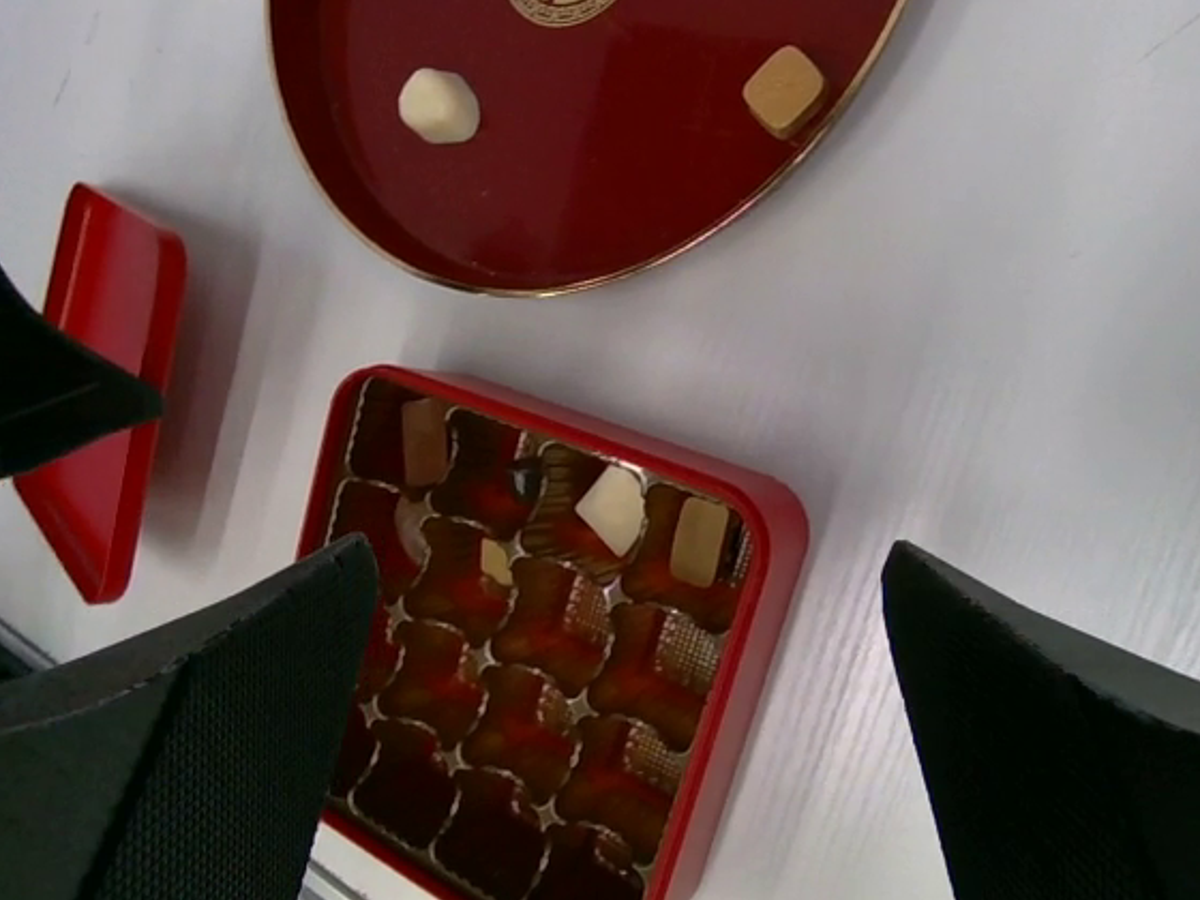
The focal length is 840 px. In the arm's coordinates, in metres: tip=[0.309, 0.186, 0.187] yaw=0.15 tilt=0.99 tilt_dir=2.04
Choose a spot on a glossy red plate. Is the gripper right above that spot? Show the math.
Glossy red plate: at (607, 56)
Where the gripper would land: (839, 526)
Offset right in the image: about -0.088 m
Offset up in the image: about 0.187 m
Image right, in the arm's axes = (cos(yaw), sin(yaw)) = (cos(0.15), sin(0.15)) = (0.989, 0.149)
Image up, in the arm's axes = (-sin(yaw), cos(yaw)) = (-0.149, 0.989)
Move = offset right * image right + offset up * image up = -0.088 * (0.989, 0.149) + 0.187 * (-0.149, 0.989) = (-0.115, 0.172) m
Target = tip + move = (0.309, 0.186) + (-0.115, 0.172) = (0.194, 0.358) m
Distance to move = sqrt((-0.115)^2 + 0.172^2) = 0.207 m
Lined up (within 0.02 m)? 0.207 >= 0.02, so no
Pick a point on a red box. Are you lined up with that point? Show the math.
Red box: at (470, 736)
Where the gripper would land: (839, 526)
Offset right in the image: about -0.135 m
Offset up in the image: about -0.083 m
Image right, in the arm's axes = (cos(yaw), sin(yaw)) = (cos(0.15), sin(0.15)) = (0.989, 0.149)
Image up, in the arm's axes = (-sin(yaw), cos(yaw)) = (-0.149, 0.989)
Move = offset right * image right + offset up * image up = -0.135 * (0.989, 0.149) + (-0.083) * (-0.149, 0.989) = (-0.121, -0.102) m
Target = tip + move = (0.309, 0.186) + (-0.121, -0.102) = (0.188, 0.084) m
Distance to move = sqrt((-0.121)^2 + (-0.102)^2) = 0.158 m
Lined up (within 0.02 m)? 0.158 >= 0.02, so no
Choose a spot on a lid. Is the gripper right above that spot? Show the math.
Lid: at (116, 286)
Where the gripper would land: (839, 526)
Offset right in the image: about -0.381 m
Offset up in the image: about 0.122 m
Image right, in the arm's axes = (cos(yaw), sin(yaw)) = (cos(0.15), sin(0.15)) = (0.989, 0.149)
Image up, in the arm's axes = (-sin(yaw), cos(yaw)) = (-0.149, 0.989)
Move = offset right * image right + offset up * image up = -0.381 * (0.989, 0.149) + 0.122 * (-0.149, 0.989) = (-0.395, 0.064) m
Target = tip + move = (0.309, 0.186) + (-0.395, 0.064) = (-0.086, 0.250) m
Distance to move = sqrt((-0.395)^2 + 0.064^2) = 0.400 m
Lined up (within 0.02 m)? 0.400 >= 0.02, so no
